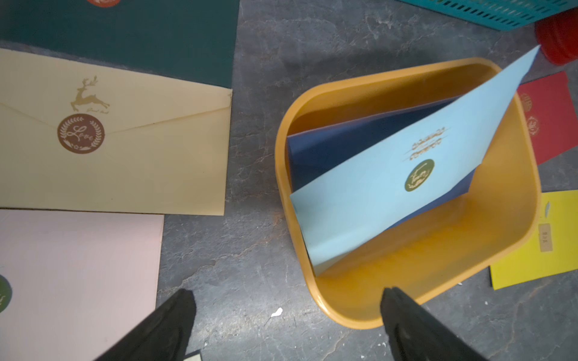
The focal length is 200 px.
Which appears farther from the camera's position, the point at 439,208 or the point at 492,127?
the point at 439,208

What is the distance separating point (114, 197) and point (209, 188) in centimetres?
7.1

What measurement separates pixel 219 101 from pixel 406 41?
0.756 ft

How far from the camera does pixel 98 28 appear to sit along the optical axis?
162 millimetres

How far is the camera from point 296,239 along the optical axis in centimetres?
13.5

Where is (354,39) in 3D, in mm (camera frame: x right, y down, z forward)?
(74, -146, 223)

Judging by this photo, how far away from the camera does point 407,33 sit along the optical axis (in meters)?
0.24

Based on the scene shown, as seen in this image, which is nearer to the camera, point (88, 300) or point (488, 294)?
point (88, 300)

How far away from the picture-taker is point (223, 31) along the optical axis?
7.36 inches

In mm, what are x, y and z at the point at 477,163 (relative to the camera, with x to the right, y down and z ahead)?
(192, -17, 203)

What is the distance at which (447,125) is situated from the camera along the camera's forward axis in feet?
0.46

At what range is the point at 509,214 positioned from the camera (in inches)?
7.73

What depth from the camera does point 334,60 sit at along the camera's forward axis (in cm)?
21.6

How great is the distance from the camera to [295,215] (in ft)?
0.43

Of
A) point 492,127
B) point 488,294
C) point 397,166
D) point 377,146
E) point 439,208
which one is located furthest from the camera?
point 488,294

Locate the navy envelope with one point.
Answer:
(325, 149)

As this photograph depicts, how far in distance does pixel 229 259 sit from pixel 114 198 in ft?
0.34

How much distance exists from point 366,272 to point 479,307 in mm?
191
